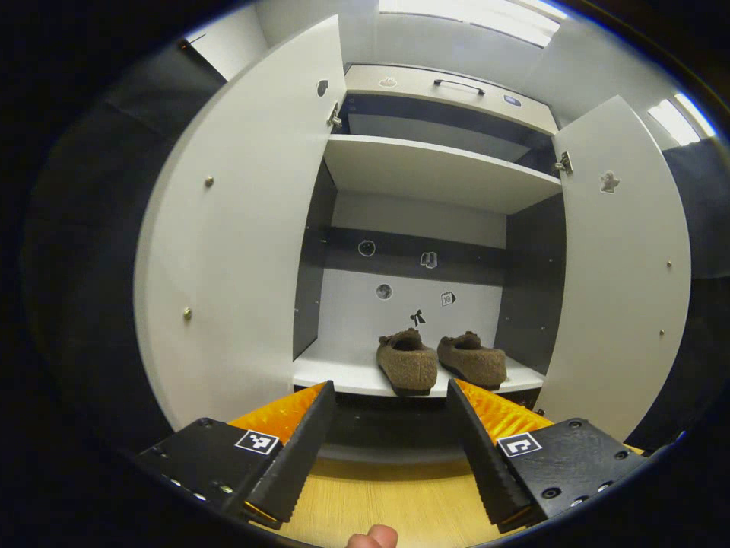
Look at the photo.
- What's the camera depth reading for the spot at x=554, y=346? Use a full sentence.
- The distance between the lens and the spot at x=554, y=346 is 318 millimetres.
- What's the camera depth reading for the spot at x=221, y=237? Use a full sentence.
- The distance between the lens and the spot at x=221, y=237 is 153 millimetres.
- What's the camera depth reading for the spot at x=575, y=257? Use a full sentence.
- The distance between the lens and the spot at x=575, y=257 is 293 millimetres.
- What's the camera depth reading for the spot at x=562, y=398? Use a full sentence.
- The distance between the lens and the spot at x=562, y=398 is 251 millimetres.
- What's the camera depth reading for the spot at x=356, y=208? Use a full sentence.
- The distance between the lens and the spot at x=356, y=208 is 607 millimetres.
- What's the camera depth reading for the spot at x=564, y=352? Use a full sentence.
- The distance between the lens and the spot at x=564, y=352 is 285 millimetres.
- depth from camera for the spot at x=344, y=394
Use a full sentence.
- The distance from the camera to the spot at x=344, y=394 is 594 millimetres.
